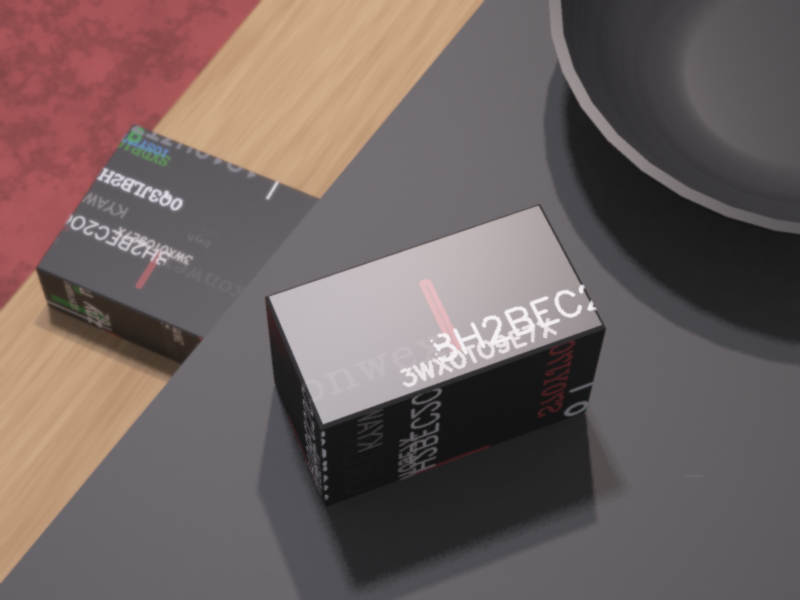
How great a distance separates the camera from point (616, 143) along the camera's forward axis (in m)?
0.409

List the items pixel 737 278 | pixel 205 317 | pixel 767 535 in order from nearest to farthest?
pixel 767 535, pixel 737 278, pixel 205 317

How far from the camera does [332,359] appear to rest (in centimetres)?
36.5

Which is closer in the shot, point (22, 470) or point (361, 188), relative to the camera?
point (361, 188)

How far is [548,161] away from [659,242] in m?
0.037

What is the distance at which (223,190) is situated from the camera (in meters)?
0.806

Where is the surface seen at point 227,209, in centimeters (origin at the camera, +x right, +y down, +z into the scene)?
(-8.1, -4.3, 80.0)

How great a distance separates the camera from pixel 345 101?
87.9cm

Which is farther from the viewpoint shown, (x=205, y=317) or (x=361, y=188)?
(x=205, y=317)

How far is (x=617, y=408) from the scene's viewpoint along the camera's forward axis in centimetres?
40.7

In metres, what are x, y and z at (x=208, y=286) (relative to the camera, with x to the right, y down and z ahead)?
(-0.088, -0.006, 0.779)

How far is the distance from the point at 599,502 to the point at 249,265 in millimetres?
412

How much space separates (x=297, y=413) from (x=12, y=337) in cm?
45.1

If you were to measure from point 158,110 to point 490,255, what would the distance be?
157.7 cm

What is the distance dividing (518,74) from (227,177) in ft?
1.215

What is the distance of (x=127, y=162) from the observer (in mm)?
813

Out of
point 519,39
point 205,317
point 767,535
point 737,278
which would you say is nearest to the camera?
point 767,535

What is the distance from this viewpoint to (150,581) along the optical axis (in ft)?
1.258

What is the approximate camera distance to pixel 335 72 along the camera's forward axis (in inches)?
34.97

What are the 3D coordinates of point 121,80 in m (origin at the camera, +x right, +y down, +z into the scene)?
(-0.317, -0.250, 1.936)

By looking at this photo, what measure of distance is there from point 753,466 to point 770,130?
0.312 feet

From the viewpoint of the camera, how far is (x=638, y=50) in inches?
17.84

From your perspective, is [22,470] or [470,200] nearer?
[470,200]
